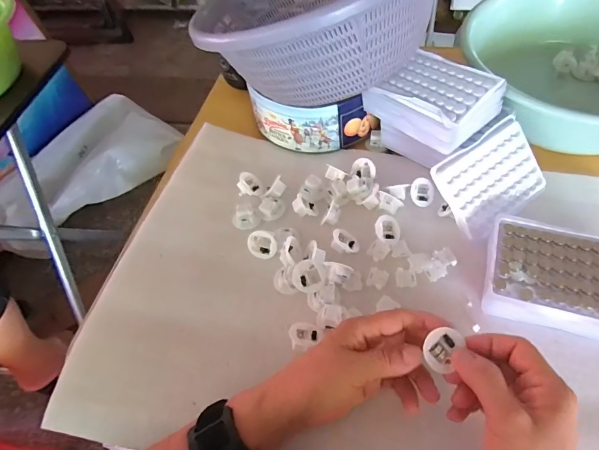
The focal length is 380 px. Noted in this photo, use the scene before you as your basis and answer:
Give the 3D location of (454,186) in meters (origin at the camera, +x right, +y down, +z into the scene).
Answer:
(0.160, -0.040, 0.381)

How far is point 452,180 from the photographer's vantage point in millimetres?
382

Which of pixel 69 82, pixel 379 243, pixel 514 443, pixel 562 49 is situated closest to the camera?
pixel 514 443

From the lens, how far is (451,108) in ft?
1.254

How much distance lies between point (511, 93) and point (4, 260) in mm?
1544

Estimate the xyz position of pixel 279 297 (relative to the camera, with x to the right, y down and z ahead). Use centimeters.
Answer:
(-1.9, 7.4, 39.8)

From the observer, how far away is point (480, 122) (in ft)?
1.319

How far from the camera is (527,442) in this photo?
217mm

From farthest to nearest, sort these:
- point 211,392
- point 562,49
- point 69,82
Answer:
point 69,82 → point 562,49 → point 211,392

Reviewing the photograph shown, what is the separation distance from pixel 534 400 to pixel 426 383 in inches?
3.33

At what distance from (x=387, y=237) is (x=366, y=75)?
17.0 cm

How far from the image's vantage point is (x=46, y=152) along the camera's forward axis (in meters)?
1.448

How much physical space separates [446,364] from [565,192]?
282 mm

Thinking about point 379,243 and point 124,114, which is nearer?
point 379,243

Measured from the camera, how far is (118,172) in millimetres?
1426

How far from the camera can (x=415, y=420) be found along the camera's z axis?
29.1 cm

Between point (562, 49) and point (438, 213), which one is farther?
point (562, 49)

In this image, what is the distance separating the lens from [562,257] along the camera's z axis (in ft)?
1.090

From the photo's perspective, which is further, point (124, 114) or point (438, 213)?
point (124, 114)

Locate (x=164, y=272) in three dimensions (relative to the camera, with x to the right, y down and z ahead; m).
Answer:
(-0.136, 0.049, 0.406)

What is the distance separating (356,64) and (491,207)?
0.676ft

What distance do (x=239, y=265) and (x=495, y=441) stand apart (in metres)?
0.286

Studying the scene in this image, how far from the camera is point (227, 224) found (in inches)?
17.83
